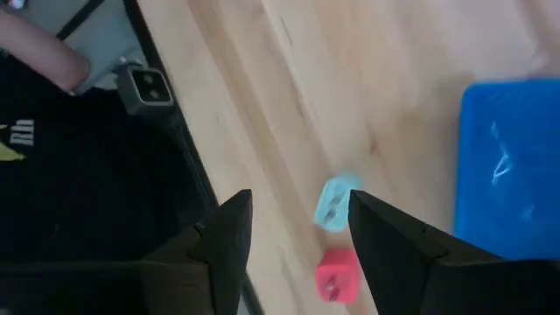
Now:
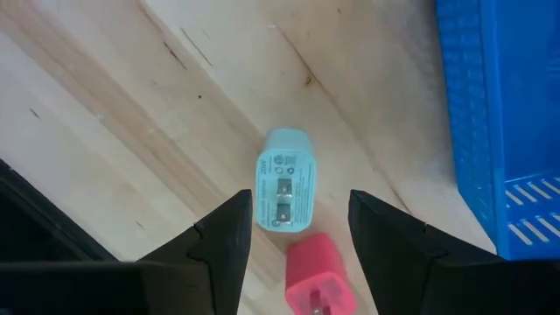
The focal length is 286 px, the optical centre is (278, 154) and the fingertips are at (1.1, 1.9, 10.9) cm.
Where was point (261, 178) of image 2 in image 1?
[324, 191]
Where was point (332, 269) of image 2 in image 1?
[349, 266]
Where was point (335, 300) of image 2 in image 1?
[345, 285]
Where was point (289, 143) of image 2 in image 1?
[346, 178]
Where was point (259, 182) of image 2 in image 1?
[323, 193]
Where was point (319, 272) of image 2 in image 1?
[340, 264]
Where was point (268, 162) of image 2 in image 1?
[331, 186]
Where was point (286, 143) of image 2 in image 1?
[345, 178]
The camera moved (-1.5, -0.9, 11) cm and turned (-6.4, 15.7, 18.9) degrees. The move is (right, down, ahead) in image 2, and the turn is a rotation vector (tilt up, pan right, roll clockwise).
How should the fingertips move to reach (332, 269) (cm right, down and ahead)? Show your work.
Match in image 1: (349, 266)
Lens distortion: small
Without the rotation = (349, 266) rotated by (6.4, -15.7, -18.9) degrees = (294, 213)
Shift in y = 213 − 269 = -56 px
Pixels from centre = 213 − 154 = 59 px
Depth = (focal length × move down − pixels from centre × move ahead) / shift = (286 × (-0.9) − 59 × 11) / (-56) = (-257.4 − 649) / (-56) = -906.4 / (-56) = 16.2 cm
Right of the camera = (x − centre x) × depth / focal length = (332 − 278) × 16.2 / 286 = 3.1 cm
Down from the camera = (y − centre y) × depth / focal length = (269 − 154) × 16.2 / 286 = 6.5 cm
From the fingertips = (right, down, depth) − fingertips = (3.1, 6.5, 16.2) − (1.1, 1.9, 10.9) = (2.0, 4.6, 5.3) cm
Is that point where the fingertips would close? no
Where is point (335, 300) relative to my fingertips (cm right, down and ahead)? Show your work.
Match in image 1: (345, 285)
Lens distortion: small
Without the rotation = (345, 285) rotated by (6.4, -15.7, -18.9) degrees = (296, 230)
Shift in y = 230 − 300 = -70 px
Pixels from centre = 230 − 154 = 76 px
Depth = (focal length × move down − pixels from centre × move ahead) / shift = (286 × (-0.9) − 76 × 11) / (-70) = (-257.4 − 836) / (-70) = -1093.4 / (-70) = 15.6 cm
Right of the camera = (x − centre x) × depth / focal length = (335 − 278) × 15.6 / 286 = 3.1 cm
Down from the camera = (y − centre y) × depth / focal length = (300 − 154) × 15.6 / 286 = 8.0 cm
From the fingertips = (right, down, depth) − fingertips = (3.1, 8.0, 15.6) − (1.1, 1.9, 10.9) = (2.0, 6.1, 4.7) cm
Is that point where the fingertips would close? no
